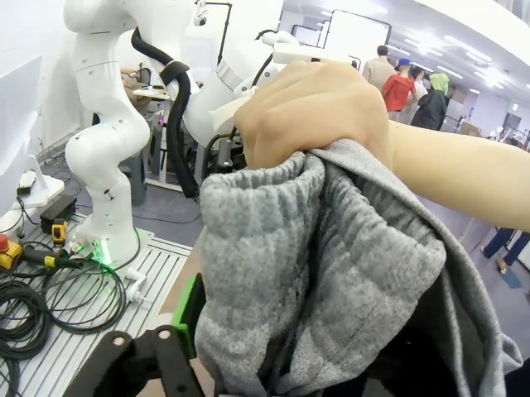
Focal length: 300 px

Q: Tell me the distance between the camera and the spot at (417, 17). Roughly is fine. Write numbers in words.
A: Three hundred fifty centimetres.
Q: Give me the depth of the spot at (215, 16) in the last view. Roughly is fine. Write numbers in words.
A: Two hundred fourteen centimetres.
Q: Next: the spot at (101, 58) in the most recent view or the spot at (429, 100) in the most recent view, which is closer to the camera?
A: The spot at (101, 58) in the most recent view.
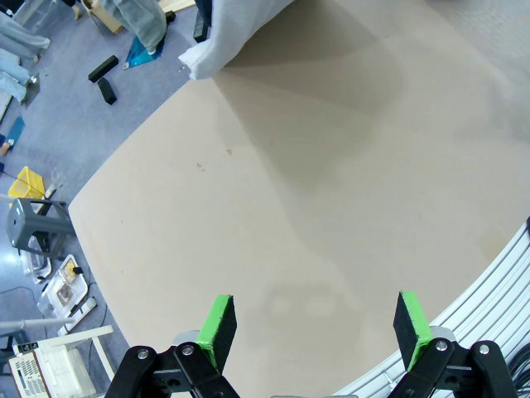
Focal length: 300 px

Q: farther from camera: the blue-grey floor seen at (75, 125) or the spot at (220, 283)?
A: The blue-grey floor seen at (75, 125).
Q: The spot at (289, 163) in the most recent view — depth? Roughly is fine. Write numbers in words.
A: Forty-six centimetres.
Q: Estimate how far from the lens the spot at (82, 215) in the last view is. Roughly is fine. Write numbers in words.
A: Fifty-six centimetres.
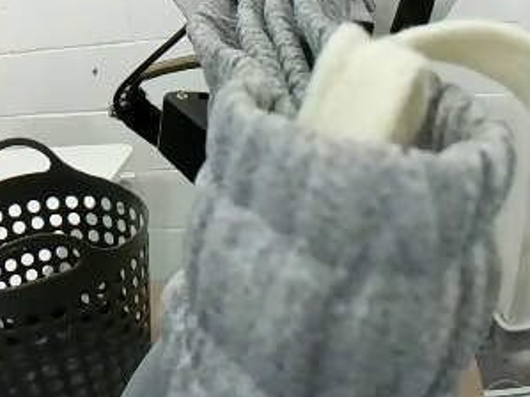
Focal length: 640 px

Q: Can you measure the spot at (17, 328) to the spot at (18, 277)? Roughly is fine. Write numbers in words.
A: Twenty centimetres.
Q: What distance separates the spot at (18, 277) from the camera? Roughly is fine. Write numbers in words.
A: Sixty-nine centimetres.
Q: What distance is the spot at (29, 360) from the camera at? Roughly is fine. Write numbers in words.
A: Fifty-three centimetres.
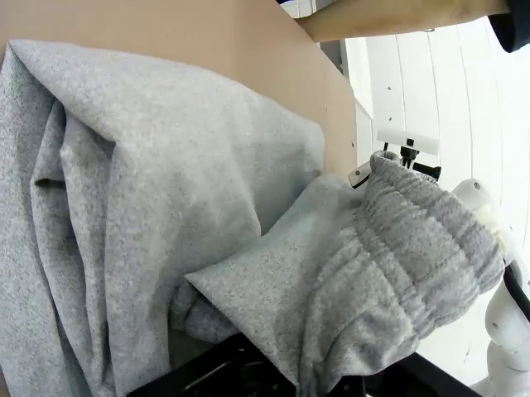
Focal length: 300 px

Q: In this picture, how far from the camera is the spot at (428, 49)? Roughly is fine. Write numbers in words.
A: One hundred twenty-eight centimetres.
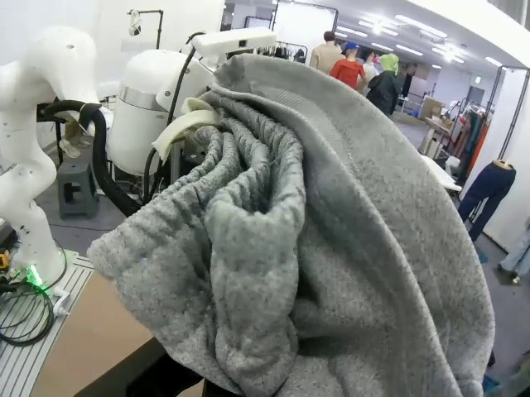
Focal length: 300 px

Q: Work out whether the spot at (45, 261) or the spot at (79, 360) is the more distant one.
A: The spot at (45, 261).
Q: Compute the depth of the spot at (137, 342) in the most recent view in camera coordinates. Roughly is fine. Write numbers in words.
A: Fifty-seven centimetres.
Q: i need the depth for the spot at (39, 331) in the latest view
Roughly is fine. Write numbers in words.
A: Sixty-three centimetres.
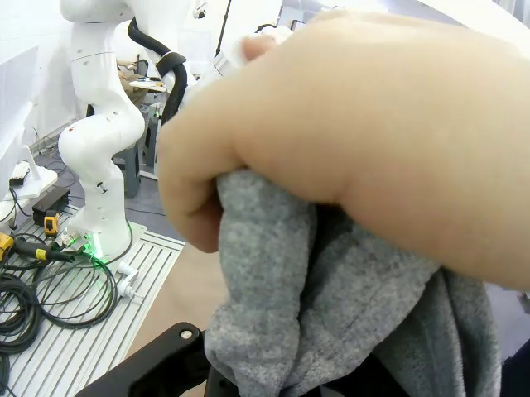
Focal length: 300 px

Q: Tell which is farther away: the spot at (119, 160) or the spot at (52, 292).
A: The spot at (119, 160).
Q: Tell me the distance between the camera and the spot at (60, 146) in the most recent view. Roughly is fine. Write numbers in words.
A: Fifty-two centimetres.
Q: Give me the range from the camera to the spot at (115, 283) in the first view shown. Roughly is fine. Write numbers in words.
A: Seventy-one centimetres.
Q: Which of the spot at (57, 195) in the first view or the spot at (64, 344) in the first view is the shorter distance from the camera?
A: The spot at (64, 344) in the first view.
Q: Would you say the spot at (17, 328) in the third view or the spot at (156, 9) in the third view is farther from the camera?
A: The spot at (156, 9) in the third view.
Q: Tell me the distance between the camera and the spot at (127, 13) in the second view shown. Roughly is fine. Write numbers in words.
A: One hundred forty-one centimetres.
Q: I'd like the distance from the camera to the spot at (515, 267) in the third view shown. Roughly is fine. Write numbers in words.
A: One hundred eighty-two centimetres.
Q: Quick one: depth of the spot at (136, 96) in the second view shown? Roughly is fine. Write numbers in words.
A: One hundred seventy centimetres.
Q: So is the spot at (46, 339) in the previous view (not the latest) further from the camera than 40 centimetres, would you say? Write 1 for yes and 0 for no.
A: 1
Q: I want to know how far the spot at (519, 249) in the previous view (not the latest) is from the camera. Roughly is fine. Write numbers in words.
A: Two hundred fifteen centimetres.
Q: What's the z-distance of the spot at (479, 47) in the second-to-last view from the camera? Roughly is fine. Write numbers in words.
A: Three hundred forty-two centimetres.
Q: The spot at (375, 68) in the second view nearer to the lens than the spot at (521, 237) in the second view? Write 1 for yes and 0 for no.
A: 0
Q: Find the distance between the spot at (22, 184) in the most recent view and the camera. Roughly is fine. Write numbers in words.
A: Seventy-seven centimetres.
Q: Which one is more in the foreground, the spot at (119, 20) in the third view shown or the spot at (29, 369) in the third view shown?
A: The spot at (29, 369) in the third view shown.
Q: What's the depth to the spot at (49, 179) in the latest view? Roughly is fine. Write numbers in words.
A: Eighty-four centimetres.
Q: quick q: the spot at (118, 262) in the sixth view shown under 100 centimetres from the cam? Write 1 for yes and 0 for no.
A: 1
